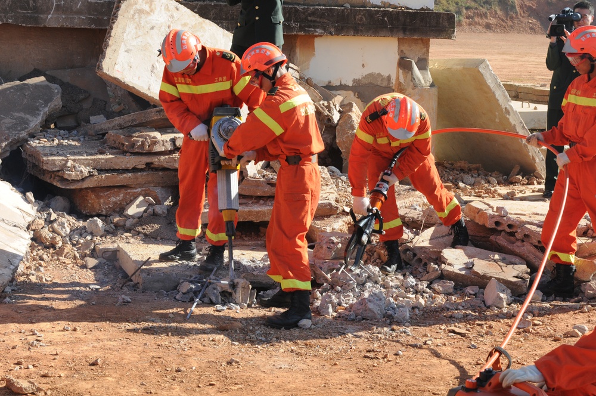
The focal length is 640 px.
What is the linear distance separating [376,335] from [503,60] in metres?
20.9

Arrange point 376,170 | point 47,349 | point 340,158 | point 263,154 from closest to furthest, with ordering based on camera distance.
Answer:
point 47,349, point 263,154, point 376,170, point 340,158

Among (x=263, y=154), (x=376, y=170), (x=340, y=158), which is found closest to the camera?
(x=263, y=154)

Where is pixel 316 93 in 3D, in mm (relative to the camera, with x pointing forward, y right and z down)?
(8188, 240, -1336)

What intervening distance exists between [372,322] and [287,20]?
15.0 feet

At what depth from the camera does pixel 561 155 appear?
5.11 m

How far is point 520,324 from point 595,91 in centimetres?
191

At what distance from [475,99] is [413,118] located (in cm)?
403

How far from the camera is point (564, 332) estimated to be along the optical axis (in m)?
4.80

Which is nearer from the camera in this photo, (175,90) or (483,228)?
(175,90)

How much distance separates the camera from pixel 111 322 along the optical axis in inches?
185

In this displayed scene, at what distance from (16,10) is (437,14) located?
17.7 feet

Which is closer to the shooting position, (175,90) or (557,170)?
(175,90)

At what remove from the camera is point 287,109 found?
4422 mm

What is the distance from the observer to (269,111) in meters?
4.41

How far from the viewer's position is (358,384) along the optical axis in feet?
12.7

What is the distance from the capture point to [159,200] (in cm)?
703

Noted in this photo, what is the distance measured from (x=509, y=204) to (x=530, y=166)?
274 cm

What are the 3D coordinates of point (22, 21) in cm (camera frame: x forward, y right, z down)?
(741, -319, -204)

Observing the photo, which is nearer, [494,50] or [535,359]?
[535,359]

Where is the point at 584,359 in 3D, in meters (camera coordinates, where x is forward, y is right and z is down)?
(2.78, 1.25, 0.70)

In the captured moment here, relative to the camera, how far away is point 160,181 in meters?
7.03

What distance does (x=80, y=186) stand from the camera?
261 inches
